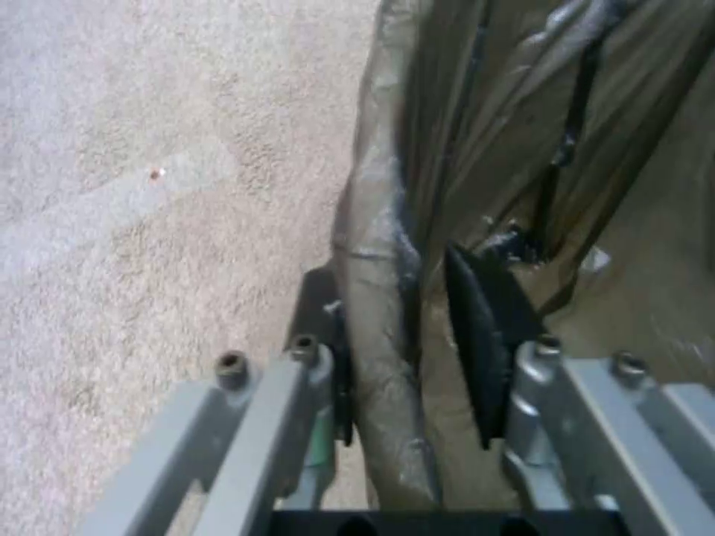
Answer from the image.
Is the spot at pixel (203, 247) less than 80 centimetres from the camera?
(a) No
(b) Yes

b

Is the spot at pixel (30, 352) less than 60 centimetres from the camera?
(a) Yes
(b) No

a

Is the spot at pixel (237, 193) less than 60 centimetres from the camera?
(a) Yes
(b) No

a

Is the spot at pixel (287, 262) less than 16 centimetres from the camera?
(a) Yes
(b) No

b

Is the spot at pixel (182, 261) less than 60 centimetres from the camera?
(a) No
(b) Yes

b

Is the spot at pixel (78, 351) less than 21 centimetres from the camera?
(a) Yes
(b) No

b

How far back from the lens is the spot at pixel (138, 90)?
(a) 78.3 centimetres
(b) 38.8 centimetres

b

